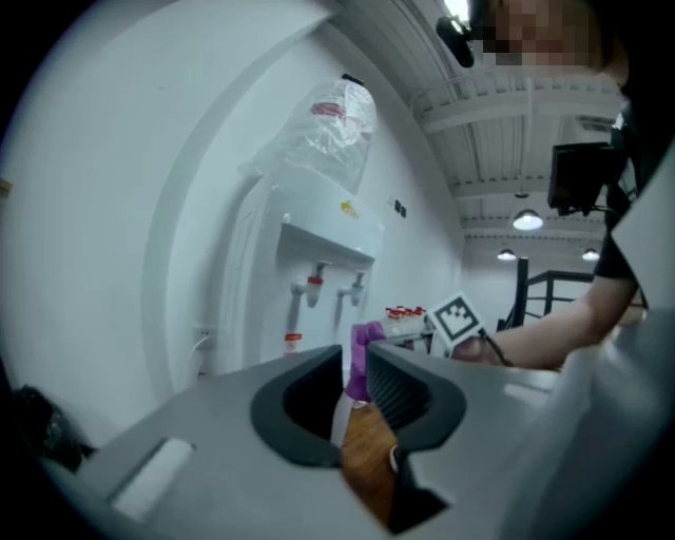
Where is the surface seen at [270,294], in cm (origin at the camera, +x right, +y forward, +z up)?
(-11.0, 21.8, -4.2)

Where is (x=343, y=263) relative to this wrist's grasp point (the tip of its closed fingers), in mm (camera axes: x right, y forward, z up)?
(-12, 224, 60)

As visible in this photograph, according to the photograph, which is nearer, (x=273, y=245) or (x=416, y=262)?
(x=273, y=245)

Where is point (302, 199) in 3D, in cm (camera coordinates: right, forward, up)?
(-6.3, 21.8, 9.8)

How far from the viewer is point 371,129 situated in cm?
37.5

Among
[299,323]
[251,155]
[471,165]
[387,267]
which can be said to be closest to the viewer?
[299,323]

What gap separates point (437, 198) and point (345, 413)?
2632 mm

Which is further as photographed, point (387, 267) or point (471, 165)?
point (471, 165)

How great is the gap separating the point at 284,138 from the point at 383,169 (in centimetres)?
106.6

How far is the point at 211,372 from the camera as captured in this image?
0.398 meters

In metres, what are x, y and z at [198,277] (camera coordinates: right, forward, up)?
(-0.469, 0.400, -0.037)

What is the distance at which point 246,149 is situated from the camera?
46.3 cm

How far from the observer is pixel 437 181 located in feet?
6.836

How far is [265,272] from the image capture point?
7.43 inches

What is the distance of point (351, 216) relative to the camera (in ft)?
0.975

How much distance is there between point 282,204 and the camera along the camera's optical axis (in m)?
0.196

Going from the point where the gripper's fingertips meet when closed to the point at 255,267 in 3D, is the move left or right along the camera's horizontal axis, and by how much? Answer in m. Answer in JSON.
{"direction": "left", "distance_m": 0.118}

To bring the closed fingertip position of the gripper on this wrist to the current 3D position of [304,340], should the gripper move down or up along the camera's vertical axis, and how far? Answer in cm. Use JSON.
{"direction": "down", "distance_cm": 8.4}

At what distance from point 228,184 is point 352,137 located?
17.42 inches

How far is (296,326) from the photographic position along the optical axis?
262 mm

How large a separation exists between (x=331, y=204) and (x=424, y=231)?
1.762m

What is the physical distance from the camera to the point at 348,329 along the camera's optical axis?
0.361m

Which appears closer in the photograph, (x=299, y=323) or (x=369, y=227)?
(x=299, y=323)

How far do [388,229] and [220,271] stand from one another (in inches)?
42.90

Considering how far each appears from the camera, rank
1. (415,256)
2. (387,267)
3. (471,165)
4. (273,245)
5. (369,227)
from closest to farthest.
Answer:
(273,245)
(369,227)
(387,267)
(415,256)
(471,165)

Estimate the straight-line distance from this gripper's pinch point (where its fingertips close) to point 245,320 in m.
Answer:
0.145

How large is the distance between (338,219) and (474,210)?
4376 millimetres
